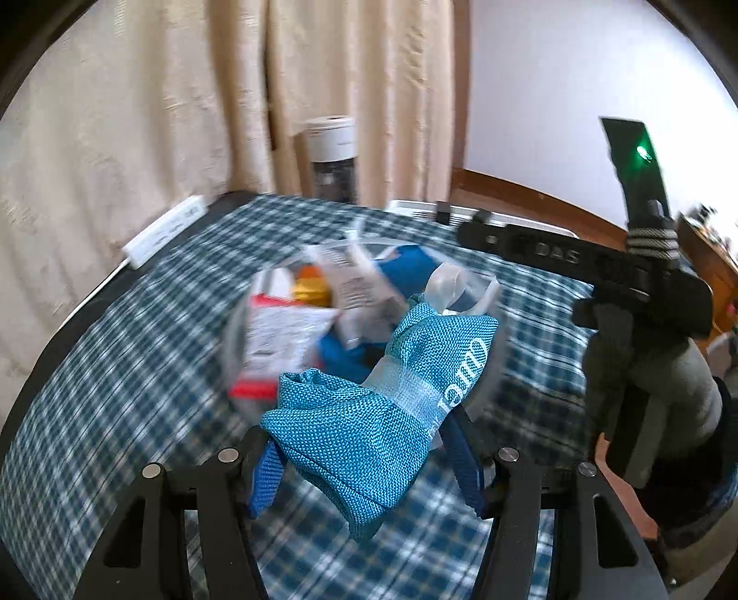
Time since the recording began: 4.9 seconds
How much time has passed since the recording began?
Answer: 4.9 seconds have passed since the recording began.
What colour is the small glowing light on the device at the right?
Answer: Green
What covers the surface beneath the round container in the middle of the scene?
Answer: It is covered with a checked cloth in dark and light tones.
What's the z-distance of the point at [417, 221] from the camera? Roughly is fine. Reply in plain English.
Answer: Roughly 374mm from the viewpoint.
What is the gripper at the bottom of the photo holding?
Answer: A blue woven fabric pouch
